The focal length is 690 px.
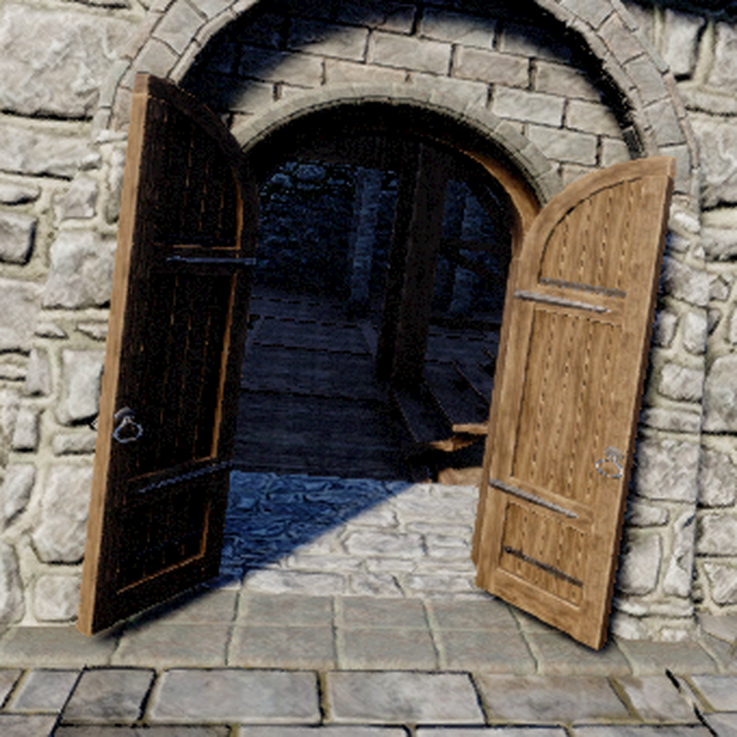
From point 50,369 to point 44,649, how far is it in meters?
1.31

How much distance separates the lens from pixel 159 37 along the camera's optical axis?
11.2 ft

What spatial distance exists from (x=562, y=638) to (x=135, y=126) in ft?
11.6

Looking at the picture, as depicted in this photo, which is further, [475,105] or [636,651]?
[636,651]

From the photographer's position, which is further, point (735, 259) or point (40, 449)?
point (735, 259)

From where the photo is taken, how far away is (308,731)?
10.9 ft

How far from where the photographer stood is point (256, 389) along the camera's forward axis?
8835 millimetres

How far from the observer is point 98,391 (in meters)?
3.68

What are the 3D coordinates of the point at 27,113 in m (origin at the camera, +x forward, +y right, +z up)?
(3.60, -1.73, 1.33)

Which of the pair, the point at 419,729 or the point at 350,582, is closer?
the point at 419,729

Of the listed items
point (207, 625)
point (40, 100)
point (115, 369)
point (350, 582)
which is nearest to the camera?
point (115, 369)

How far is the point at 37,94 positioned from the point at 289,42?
1311 millimetres

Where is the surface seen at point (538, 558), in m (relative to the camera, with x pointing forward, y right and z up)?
(4.11, 1.00, -1.06)

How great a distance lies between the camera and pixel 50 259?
3.77 m

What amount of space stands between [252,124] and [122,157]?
0.67 metres

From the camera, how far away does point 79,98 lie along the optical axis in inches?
142

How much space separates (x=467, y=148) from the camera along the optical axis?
3.93 metres

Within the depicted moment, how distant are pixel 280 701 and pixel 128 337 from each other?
1815 mm

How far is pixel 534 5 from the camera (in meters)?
3.53

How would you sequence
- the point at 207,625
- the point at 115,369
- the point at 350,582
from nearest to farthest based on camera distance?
the point at 115,369 → the point at 207,625 → the point at 350,582

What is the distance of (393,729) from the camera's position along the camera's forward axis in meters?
3.38

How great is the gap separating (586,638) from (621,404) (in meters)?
1.29

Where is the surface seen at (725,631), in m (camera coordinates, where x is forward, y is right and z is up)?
(4.36, 2.23, -1.60)
